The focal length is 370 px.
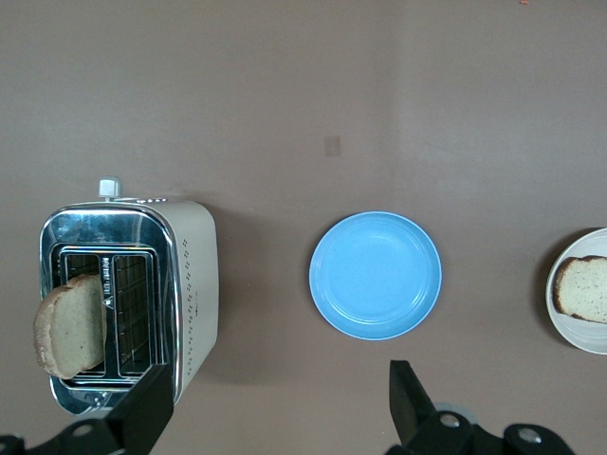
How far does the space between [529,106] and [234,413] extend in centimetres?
66.7

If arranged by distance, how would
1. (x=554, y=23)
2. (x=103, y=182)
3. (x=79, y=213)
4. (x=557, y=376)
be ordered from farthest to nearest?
(x=557, y=376) → (x=554, y=23) → (x=103, y=182) → (x=79, y=213)

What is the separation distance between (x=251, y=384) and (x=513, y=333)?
1.406ft

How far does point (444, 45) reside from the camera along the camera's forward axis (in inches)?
20.94

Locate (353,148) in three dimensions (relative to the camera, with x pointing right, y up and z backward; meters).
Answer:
(0.070, 0.125, -0.552)

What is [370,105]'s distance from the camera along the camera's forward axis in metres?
0.544

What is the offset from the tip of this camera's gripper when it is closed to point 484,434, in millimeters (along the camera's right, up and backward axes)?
(62, 3, 58)

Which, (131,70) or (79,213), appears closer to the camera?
(79,213)

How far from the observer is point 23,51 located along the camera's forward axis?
0.543 m

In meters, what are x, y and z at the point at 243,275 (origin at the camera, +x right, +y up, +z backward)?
(-0.099, -0.068, -0.577)

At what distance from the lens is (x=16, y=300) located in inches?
23.21

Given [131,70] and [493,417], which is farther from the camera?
[493,417]

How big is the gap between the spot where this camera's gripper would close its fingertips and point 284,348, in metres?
0.445

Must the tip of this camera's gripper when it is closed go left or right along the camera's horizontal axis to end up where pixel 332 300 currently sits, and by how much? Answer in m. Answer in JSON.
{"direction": "right", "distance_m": 0.050}

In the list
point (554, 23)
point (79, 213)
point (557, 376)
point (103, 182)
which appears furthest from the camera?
point (557, 376)

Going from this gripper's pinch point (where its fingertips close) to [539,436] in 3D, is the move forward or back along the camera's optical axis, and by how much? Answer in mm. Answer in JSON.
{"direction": "back", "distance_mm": 71}

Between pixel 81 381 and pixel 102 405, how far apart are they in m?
0.036

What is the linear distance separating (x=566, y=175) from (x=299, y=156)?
40.5 centimetres

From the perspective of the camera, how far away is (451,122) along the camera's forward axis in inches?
21.44

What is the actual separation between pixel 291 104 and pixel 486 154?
30.1 cm

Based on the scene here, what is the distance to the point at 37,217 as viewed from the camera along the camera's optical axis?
0.572m

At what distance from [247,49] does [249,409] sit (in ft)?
1.859

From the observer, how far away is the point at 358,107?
54.4cm

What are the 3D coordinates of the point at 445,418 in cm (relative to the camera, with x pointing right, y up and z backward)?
(4.0, -5.4, -10.6)

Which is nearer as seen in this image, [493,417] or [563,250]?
[563,250]

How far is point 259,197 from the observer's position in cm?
56.3

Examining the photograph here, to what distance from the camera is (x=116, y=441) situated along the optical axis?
3.88 inches
